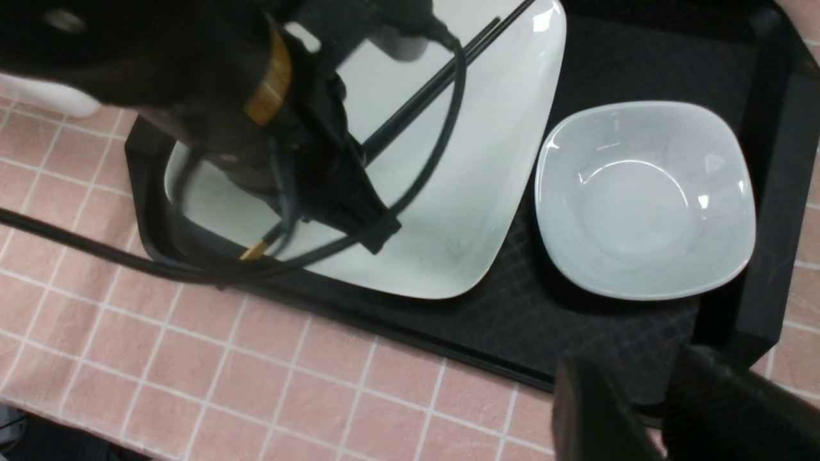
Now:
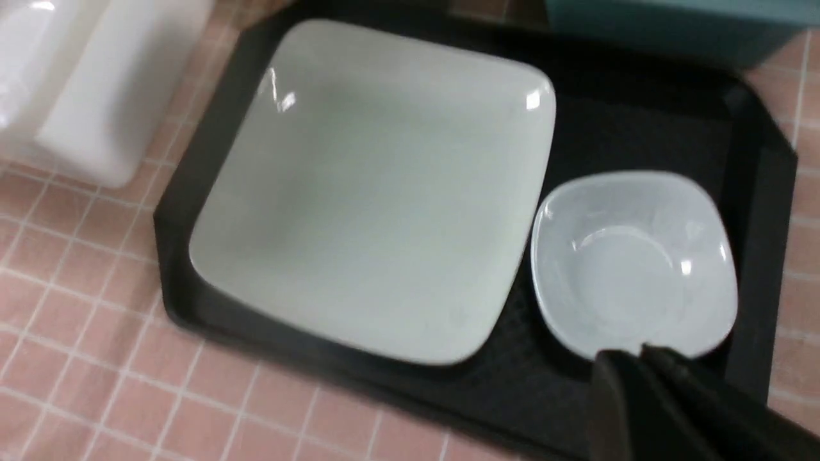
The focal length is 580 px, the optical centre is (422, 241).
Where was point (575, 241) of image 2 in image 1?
[582, 173]
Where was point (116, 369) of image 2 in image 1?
[95, 303]
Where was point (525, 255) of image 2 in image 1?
[528, 190]
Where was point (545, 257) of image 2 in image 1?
[550, 191]
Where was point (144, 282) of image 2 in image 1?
[119, 216]
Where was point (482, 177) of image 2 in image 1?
[484, 102]
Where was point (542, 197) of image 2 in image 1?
[548, 129]
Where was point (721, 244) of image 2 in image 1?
[741, 180]
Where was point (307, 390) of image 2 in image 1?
[298, 323]
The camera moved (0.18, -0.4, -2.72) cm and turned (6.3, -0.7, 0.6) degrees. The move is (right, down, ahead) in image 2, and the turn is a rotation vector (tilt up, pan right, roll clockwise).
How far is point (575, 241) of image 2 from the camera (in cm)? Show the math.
In image 1: (582, 173)
Lens distortion: small
With the camera's turn undone = (582, 173) rotated by (-6.3, 0.7, -0.6) degrees = (588, 235)
Disparity in x = 588 - 575 = 13 px
Pixels from centre = 588 - 422 = 166 px
Depth = (focal length * move right - pixels from centre * move ahead) / disparity = (580 * 0.18 - 166 * (-2.72)) / 13 = (104.4 - (-451.52)) / 13 = 555.92 / 13 = 42.8 cm
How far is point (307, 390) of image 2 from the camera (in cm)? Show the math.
In image 1: (298, 323)
Lens distortion: small
With the camera's turn undone = (298, 323) rotated by (-6.3, 0.7, -0.6) degrees = (304, 390)
Disparity in x = 304 - 307 = -3 px, too small to triangulate
Depth by eye: about 42.3 cm
